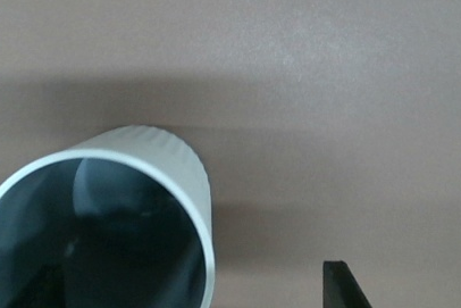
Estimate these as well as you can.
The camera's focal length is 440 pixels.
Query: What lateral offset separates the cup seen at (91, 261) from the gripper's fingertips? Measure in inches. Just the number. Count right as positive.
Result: -2.1
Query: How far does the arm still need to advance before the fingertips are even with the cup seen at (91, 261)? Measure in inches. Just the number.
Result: 1.8
